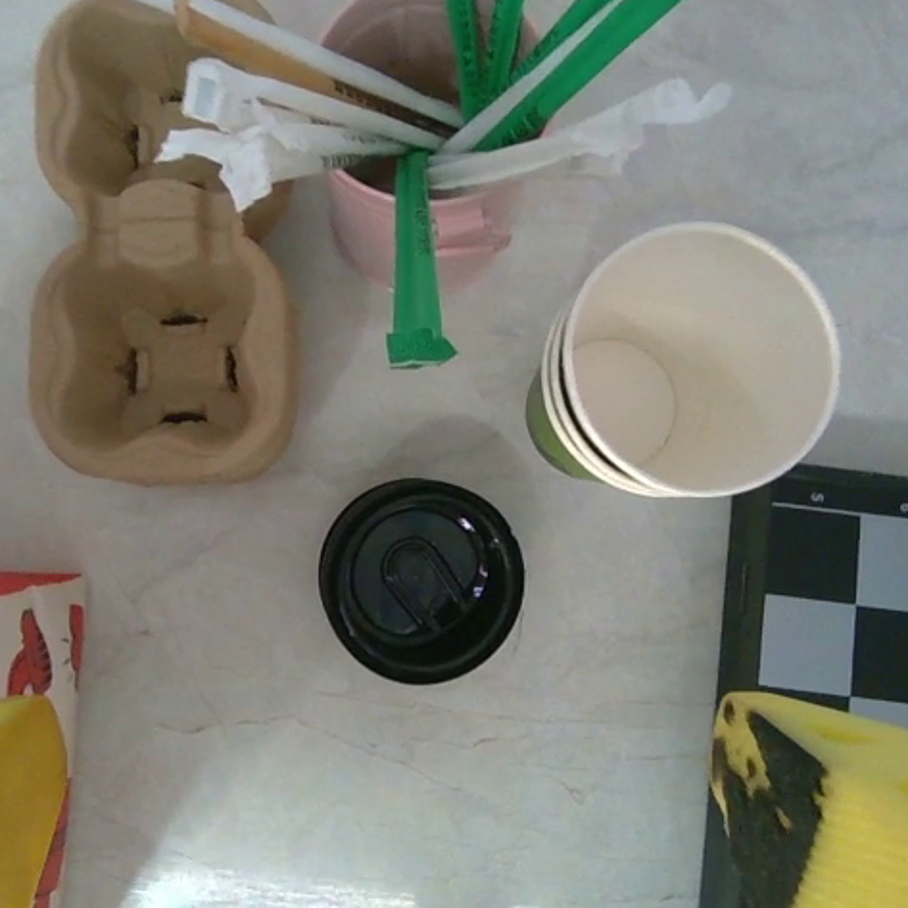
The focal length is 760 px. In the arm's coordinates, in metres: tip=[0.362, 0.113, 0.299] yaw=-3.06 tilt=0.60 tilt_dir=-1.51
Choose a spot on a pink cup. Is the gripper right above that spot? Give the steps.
Pink cup: at (394, 29)
Where the gripper would land: (378, 607)
Error right in the image ≈ 0.008 m
Error up in the image ≈ 0.236 m
Image right, in the arm's axes = (cos(yaw), sin(yaw)) = (cos(-3.06), sin(-3.06)) = (-0.997, -0.082)
Image up, in the arm's axes = (-sin(yaw), cos(yaw)) = (0.082, -0.997)
Move = error right × image right + error up × image up = 0.008 × (-0.997, -0.082) + 0.236 × (0.082, -0.997) = (0.011, -0.236) m
Goal = tip + move = (0.362, 0.113) + (0.011, -0.236) = (0.373, -0.123) m
Distance to move = √(0.011² + (-0.236)²) = 0.236 m
Lined up (within 0.02 m)? 0.236 ≥ 0.02, so no
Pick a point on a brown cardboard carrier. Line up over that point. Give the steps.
Brown cardboard carrier: at (164, 331)
Where the gripper would land: (378, 607)
Error right in the image ≈ -0.098 m
Error up in the image ≈ 0.126 m
Image right, in the arm's axes = (cos(yaw), sin(yaw)) = (cos(-3.06), sin(-3.06)) = (-0.997, -0.082)
Image up, in the arm's axes = (-sin(yaw), cos(yaw)) = (0.082, -0.997)
Move = error right × image right + error up × image up = -0.098 × (-0.997, -0.082) + 0.126 × (0.082, -0.997) = (0.108, -0.118) m
Goal = tip + move = (0.362, 0.113) + (0.108, -0.118) = (0.470, -0.005) m
Distance to move = √(0.108² + (-0.118)²) = 0.160 m
Already lined up (within 0.02 m)? 0.160 ≥ 0.02, so no
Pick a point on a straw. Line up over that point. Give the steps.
Straw: at (415, 340)
Where the gripper would land: (378, 607)
Error right in the image ≈ 0.007 m
Error up in the image ≈ 0.065 m
Image right, in the arm's axes = (cos(yaw), sin(yaw)) = (cos(-3.06), sin(-3.06)) = (-0.997, -0.082)
Image up, in the arm's axes = (-sin(yaw), cos(yaw)) = (0.082, -0.997)
Move = error right × image right + error up × image up = 0.007 × (-0.997, -0.082) + 0.065 × (0.082, -0.997) = (-0.002, -0.065) m
Goal = tip + move = (0.362, 0.113) + (-0.002, -0.065) = (0.360, 0.048) m
Distance to move = √((-0.002)² + (-0.065)²) = 0.065 m
Already lined up (within 0.02 m)? 0.065 ≥ 0.02, so no
